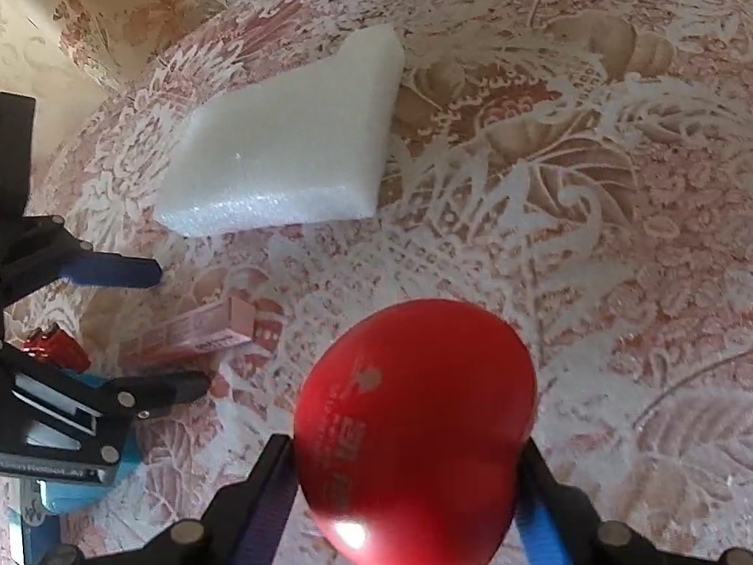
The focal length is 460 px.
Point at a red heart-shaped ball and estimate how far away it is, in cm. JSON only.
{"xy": [418, 441], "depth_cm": 8.8}
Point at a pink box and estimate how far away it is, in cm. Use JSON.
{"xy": [204, 330], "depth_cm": 18.4}
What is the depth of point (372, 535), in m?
0.091
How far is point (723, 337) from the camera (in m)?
0.129
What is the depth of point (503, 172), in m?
0.174
